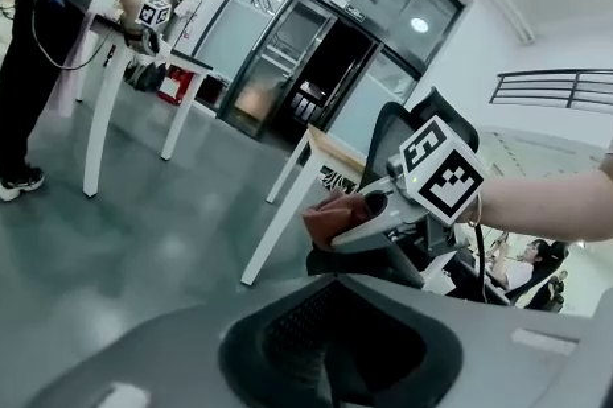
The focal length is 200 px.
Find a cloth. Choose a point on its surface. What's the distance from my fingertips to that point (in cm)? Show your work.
Where the fingertips would meet: pixel (349, 271), depth: about 11.0 cm
Cloth: pixel (342, 211), depth: about 23.4 cm
Ahead = object depth - fingertip depth = 23.4 - 11.0 = 12.4 cm
Right of the fingertips: about 0.1 cm
Down from the fingertips: about -1.4 cm
Straight-line distance = sqrt(ahead^2 + right^2 + down^2) = sqrt(12.4^2 + 0.1^2 + (-1.4)^2) = 12.5 cm
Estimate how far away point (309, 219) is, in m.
0.25
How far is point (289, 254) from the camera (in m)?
1.22
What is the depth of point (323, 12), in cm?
264.0
